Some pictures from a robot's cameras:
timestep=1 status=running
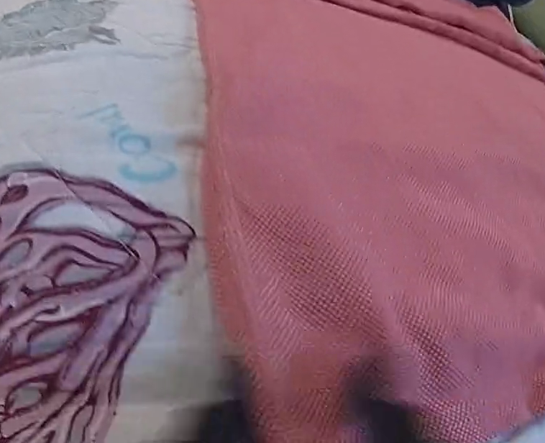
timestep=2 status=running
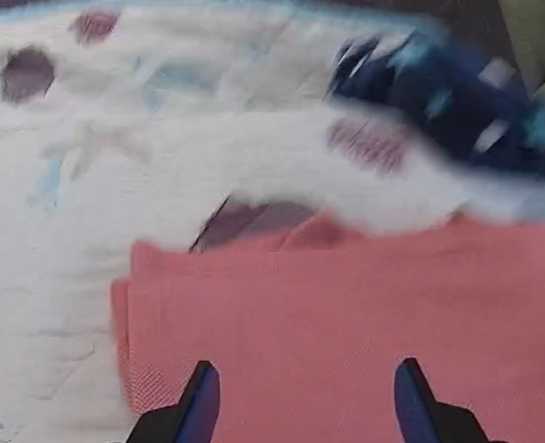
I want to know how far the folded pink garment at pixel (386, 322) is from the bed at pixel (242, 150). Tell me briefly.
Around 22.1 cm.
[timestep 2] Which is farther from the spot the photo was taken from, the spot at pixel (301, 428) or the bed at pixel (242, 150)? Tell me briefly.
Looks like the bed at pixel (242, 150).
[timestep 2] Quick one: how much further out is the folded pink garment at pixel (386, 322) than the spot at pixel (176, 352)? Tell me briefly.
Around 3.5 cm, I think.
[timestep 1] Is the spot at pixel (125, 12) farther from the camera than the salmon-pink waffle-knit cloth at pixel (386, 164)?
Yes
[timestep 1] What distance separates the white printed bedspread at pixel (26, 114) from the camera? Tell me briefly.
The camera is 16.8 cm from the white printed bedspread at pixel (26, 114).
